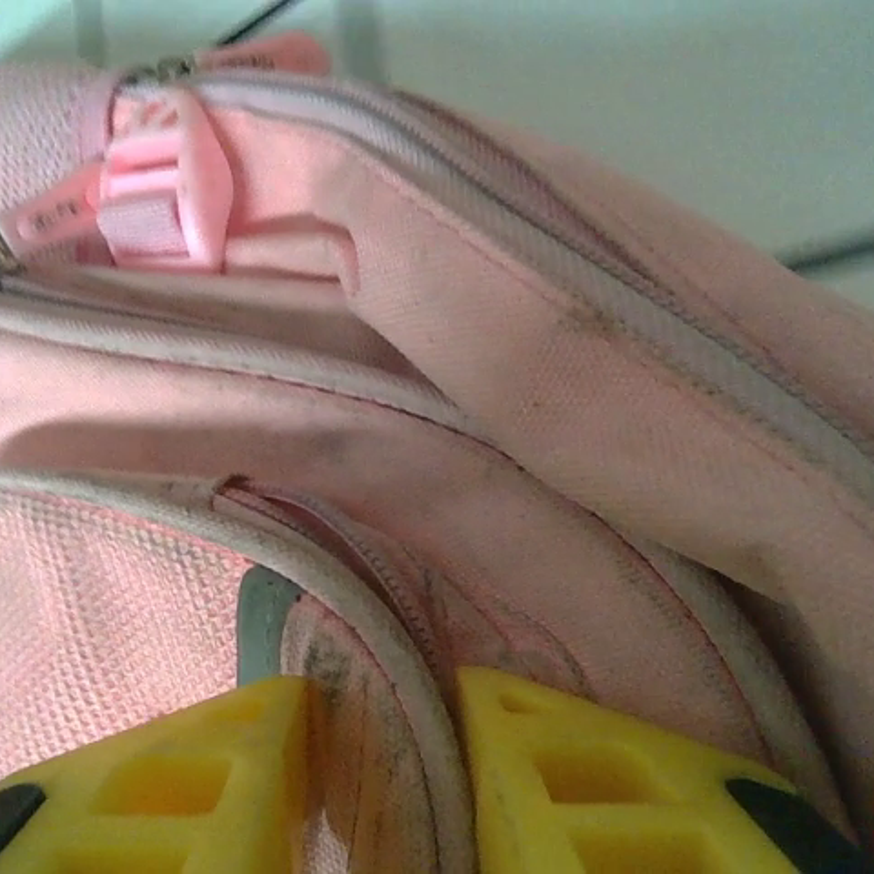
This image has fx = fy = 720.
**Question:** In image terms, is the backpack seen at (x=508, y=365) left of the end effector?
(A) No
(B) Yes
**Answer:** A

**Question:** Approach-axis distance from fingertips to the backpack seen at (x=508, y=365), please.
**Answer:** 2.0 cm

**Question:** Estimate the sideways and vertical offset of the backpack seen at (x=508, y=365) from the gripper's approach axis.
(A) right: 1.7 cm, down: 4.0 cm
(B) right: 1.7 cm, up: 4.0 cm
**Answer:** B

